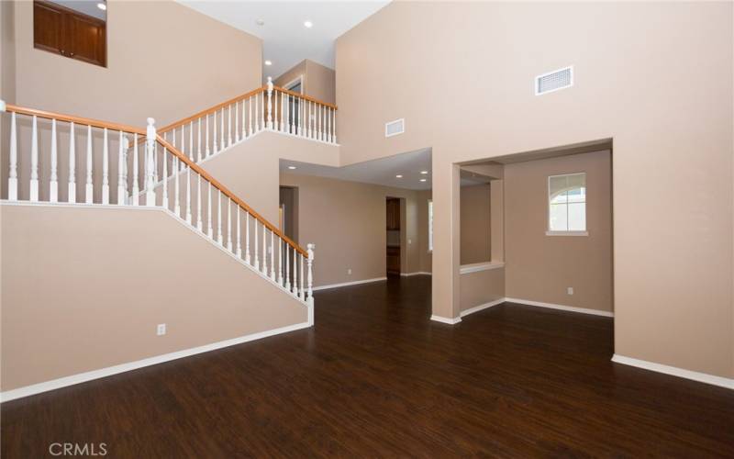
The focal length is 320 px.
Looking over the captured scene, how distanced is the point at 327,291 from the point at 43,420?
16.9ft

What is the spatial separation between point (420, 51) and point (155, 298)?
495 centimetres

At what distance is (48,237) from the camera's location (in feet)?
9.17

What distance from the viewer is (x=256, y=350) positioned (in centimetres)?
373

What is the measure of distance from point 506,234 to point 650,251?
3.09 m

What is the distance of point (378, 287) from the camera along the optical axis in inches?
304

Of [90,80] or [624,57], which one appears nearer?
[624,57]

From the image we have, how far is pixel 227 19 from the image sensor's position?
606 cm

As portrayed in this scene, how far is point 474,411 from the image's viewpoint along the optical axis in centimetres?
246

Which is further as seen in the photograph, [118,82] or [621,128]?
[118,82]

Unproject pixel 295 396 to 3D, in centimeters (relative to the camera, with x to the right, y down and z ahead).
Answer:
(-60, 141, 270)

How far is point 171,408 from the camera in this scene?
8.27 ft

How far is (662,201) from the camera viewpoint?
3.08 meters

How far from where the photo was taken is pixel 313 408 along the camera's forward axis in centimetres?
252

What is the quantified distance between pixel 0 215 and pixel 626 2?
603 cm

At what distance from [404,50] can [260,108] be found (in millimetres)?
2881

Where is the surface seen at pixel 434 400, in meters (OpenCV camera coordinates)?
(0.55, 1.40, 2.62)

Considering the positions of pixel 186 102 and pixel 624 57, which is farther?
pixel 186 102

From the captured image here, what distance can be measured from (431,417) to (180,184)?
13.2 feet

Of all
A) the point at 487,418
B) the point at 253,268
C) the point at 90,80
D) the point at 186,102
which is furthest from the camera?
the point at 186,102

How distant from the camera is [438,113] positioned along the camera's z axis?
477 cm

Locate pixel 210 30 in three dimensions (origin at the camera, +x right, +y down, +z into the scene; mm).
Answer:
(-2936, -3728, 5996)

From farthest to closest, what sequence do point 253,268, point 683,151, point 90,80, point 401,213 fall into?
point 401,213 > point 90,80 > point 253,268 > point 683,151
